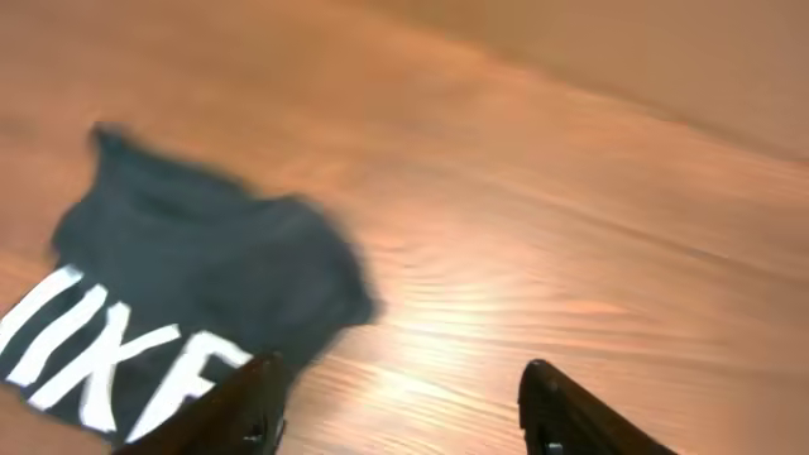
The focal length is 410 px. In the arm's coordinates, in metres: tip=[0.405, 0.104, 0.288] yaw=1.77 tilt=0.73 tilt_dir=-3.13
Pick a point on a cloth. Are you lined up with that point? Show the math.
Cloth: pixel (206, 277)
Spot straight below the gripper: (349, 347)
Error right in the image: about -0.133 m
Error up in the image: about 0.059 m
Image right, in the arm's axes = (cos(yaw), sin(yaw)) = (cos(1.77), sin(1.77)) = (-0.198, 0.980)
Image up, in the arm's axes = (-sin(yaw), cos(yaw)) = (-0.980, -0.198)
Move = error right * image right + error up * image up = -0.133 * (-0.198, 0.980) + 0.059 * (-0.980, -0.198) = (-0.031, -0.142) m
Target = tip + move = (0.405, 0.104) + (-0.031, -0.142) = (0.374, -0.038) m
Length of the move = sqrt((-0.031)^2 + (-0.142)^2) = 0.145 m
Lined up (within 0.02 m)? 0.145 >= 0.02, so no
